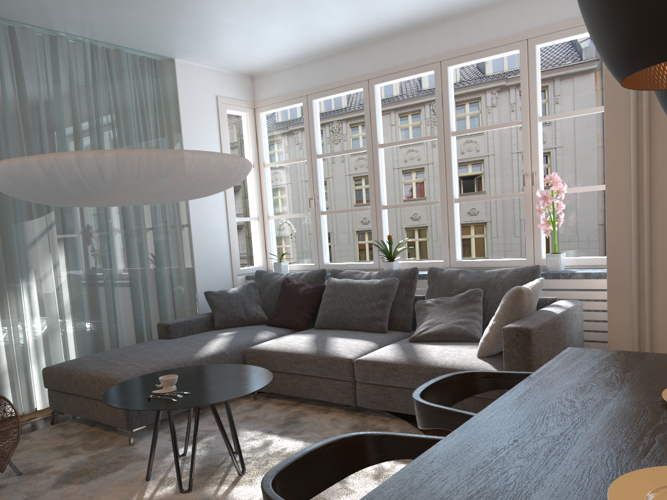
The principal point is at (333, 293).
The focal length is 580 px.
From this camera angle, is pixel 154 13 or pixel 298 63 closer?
pixel 154 13

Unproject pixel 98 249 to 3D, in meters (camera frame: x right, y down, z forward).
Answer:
(-1.84, -0.35, 4.49)

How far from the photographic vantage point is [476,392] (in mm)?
2056

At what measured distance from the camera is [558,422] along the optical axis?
1473 millimetres

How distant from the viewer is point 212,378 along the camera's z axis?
3032 millimetres

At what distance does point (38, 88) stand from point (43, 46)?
12.3 inches

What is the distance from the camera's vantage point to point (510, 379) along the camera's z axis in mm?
2015

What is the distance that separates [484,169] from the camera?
5899 cm

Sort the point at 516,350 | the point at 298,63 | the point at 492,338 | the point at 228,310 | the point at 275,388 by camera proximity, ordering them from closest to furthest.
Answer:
the point at 516,350
the point at 492,338
the point at 275,388
the point at 228,310
the point at 298,63

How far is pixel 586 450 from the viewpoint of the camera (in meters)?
1.29

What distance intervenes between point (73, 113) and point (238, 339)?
6.88ft

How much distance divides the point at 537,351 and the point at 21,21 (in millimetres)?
4015

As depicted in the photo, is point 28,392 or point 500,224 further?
point 500,224

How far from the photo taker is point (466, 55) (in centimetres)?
444

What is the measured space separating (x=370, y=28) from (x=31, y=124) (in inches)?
105

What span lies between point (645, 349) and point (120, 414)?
9.83 feet

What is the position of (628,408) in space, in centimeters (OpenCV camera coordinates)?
(79, 31, 154)

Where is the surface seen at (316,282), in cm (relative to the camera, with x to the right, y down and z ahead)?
(-14, -9, 483)

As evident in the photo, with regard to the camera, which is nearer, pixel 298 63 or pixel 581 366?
pixel 581 366

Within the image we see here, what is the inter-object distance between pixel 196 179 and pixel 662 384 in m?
2.31

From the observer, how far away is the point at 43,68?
13.6 feet

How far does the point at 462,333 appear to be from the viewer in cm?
364

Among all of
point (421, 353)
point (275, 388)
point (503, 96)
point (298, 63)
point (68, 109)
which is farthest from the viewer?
point (503, 96)
